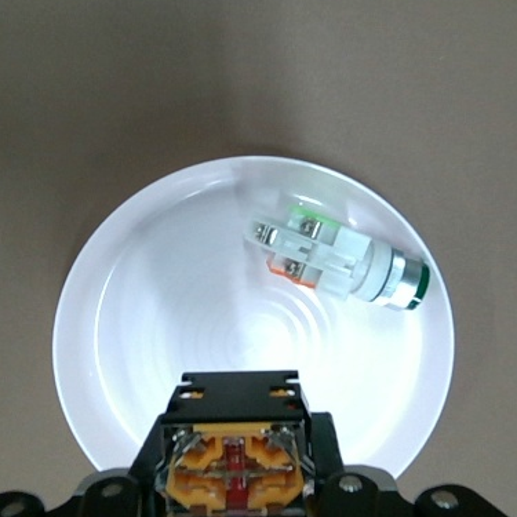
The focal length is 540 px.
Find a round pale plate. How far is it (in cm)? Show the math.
Position in the image: (170, 295)
Edge pixels: (59, 309), (451, 319)
Apparent size = sqrt((451 - 59)**2 + (319 - 309)**2) = 392 px
Physical size ~ 18.0 cm
Distance = focal length * physical size / apparent size = 540 * 18.0 / 392 = 24.8 cm
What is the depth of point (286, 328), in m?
0.259
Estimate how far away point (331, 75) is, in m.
0.242
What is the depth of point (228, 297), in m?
0.254
